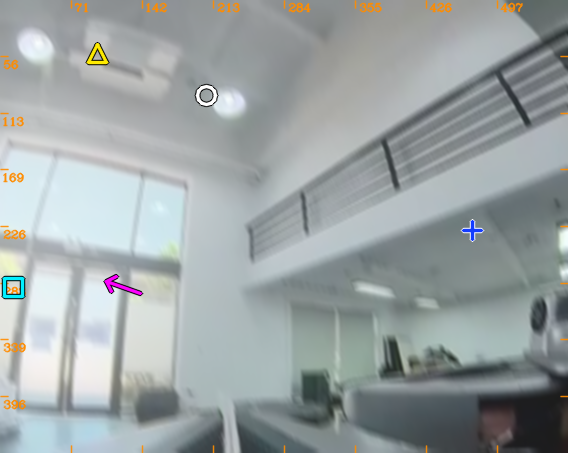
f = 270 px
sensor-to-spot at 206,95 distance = 16 ft.
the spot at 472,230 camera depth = 10 ft.
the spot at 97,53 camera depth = 10 ft.
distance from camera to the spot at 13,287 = 9 ft.
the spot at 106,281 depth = 12 ft.
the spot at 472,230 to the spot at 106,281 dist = 17 ft.
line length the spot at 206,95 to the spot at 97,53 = 7 ft.
